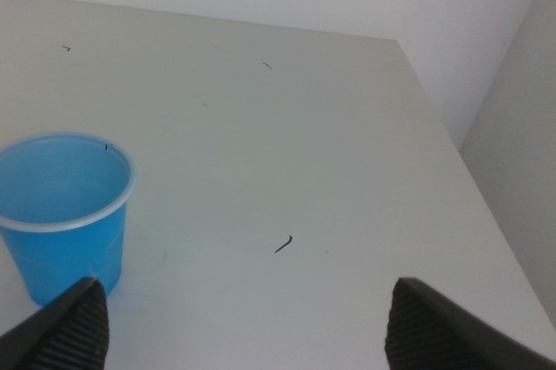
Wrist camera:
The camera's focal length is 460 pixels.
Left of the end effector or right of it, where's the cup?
left
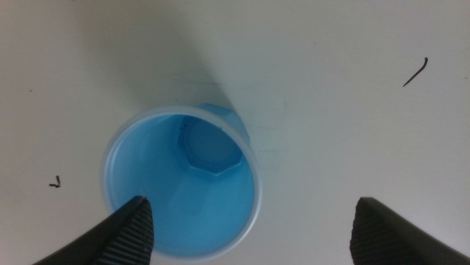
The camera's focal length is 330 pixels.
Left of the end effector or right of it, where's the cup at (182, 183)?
left
